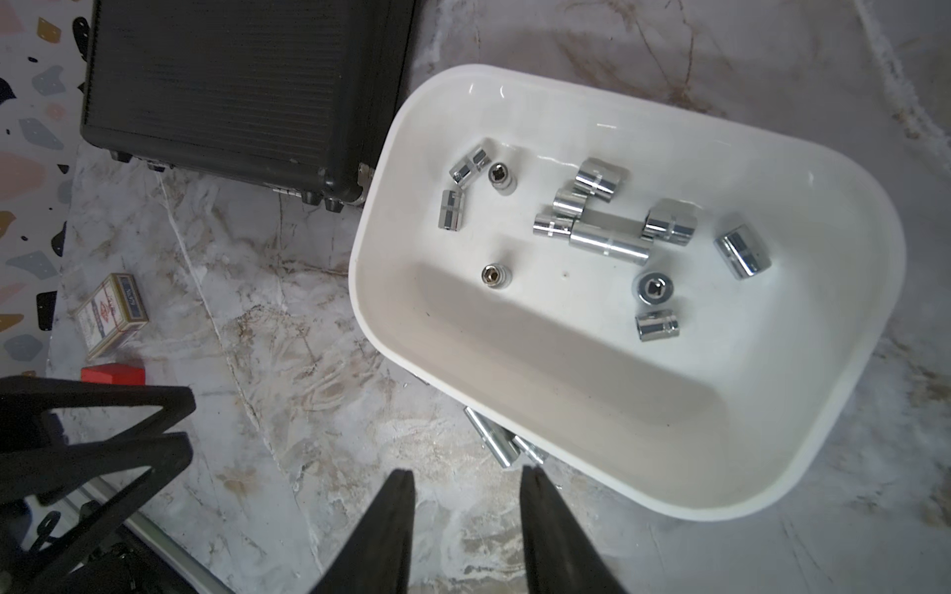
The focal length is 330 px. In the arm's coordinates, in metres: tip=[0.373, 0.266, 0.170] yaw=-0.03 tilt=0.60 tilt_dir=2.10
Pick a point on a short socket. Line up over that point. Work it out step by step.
Short socket: at (659, 324)
Where the gripper would land: (541, 382)
Gap right in the image ≈ 0.071 m
Gap up in the image ≈ 0.038 m
Image right, in the arm's axes = (cos(yaw), sin(yaw)) = (cos(-0.03), sin(-0.03)) = (1.000, -0.030)
Image up, in the arm's axes = (-sin(yaw), cos(yaw)) = (0.030, 1.000)
Move = gap right × image right + gap up × image up = 0.071 × (1.000, -0.030) + 0.038 × (0.030, 1.000) = (0.072, 0.036) m
New position = tip + move = (0.373, 0.266) + (0.072, 0.036) = (0.445, 0.302) m
Distance to move = √(0.072² + 0.036²) = 0.080 m
Lined up before the move (within 0.02 m)? 0.080 ≥ 0.02, so no
